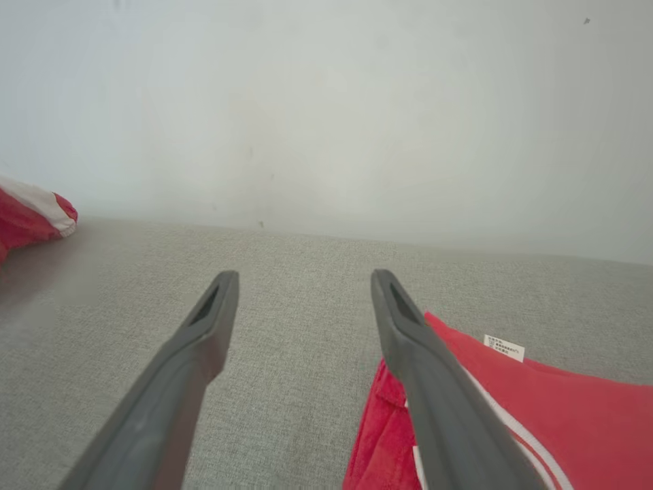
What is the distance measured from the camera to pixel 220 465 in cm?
17.6

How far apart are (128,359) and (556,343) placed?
30.6cm

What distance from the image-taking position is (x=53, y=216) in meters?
0.35

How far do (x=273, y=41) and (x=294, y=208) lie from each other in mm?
234

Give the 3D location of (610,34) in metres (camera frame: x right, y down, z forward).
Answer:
(0.293, -0.217, 0.337)

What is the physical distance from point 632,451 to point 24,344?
1.273 ft

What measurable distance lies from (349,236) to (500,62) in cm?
30.1

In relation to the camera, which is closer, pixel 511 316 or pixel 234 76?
pixel 511 316

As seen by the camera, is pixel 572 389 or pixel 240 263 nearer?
pixel 572 389

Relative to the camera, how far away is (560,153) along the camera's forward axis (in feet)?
1.35

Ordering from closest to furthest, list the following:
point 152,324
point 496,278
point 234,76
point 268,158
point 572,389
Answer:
1. point 572,389
2. point 152,324
3. point 496,278
4. point 234,76
5. point 268,158

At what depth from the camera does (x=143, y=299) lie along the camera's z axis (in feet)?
0.91

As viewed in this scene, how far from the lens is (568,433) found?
0.545ft

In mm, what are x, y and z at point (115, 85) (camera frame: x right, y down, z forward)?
(-309, -235, 470)

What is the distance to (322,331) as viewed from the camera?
0.25 m

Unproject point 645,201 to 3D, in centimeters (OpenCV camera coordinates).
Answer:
(40.6, -5.6, 42.4)

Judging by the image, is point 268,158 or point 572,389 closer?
point 572,389

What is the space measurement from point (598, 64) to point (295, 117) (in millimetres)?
348

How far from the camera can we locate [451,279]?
304 mm

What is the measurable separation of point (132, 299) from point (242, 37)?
33.4 centimetres

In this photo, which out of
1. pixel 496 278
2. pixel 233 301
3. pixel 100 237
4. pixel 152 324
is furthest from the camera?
pixel 100 237

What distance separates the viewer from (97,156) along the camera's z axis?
1.806 ft

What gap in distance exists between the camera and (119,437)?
0.06 metres
